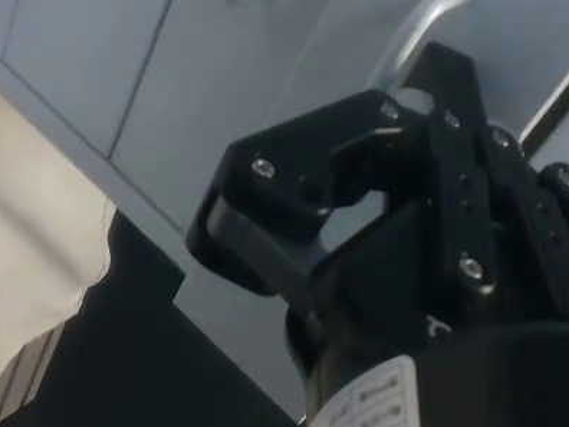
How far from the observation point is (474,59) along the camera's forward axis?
263 mm

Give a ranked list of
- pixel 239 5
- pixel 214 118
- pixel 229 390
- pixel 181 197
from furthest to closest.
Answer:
pixel 229 390, pixel 181 197, pixel 214 118, pixel 239 5

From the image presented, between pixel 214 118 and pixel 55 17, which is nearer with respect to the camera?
pixel 214 118

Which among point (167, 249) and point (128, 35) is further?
point (167, 249)

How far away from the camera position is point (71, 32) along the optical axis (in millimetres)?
400

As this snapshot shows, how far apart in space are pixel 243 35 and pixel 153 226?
0.118m

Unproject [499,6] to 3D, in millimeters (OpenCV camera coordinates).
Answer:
(63, -61, 254)

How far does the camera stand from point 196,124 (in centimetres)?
37.5

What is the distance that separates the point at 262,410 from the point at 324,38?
38.06 inches

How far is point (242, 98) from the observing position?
1.162 feet

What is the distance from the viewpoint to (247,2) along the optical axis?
0.334m

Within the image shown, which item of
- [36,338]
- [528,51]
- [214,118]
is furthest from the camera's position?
[36,338]

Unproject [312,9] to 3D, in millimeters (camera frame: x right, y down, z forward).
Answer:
(10, -74, 318)

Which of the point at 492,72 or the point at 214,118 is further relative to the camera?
the point at 214,118

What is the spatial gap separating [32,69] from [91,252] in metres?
0.494

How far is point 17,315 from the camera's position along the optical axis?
89.6cm

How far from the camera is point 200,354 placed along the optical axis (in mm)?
1208

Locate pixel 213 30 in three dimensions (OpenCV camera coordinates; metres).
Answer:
(-0.028, -0.073, 0.350)

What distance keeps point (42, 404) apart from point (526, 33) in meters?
0.990

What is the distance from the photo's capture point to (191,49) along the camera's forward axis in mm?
361

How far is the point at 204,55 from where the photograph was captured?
35.7 centimetres

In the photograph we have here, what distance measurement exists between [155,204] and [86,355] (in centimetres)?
75.2

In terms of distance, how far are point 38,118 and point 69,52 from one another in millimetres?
48
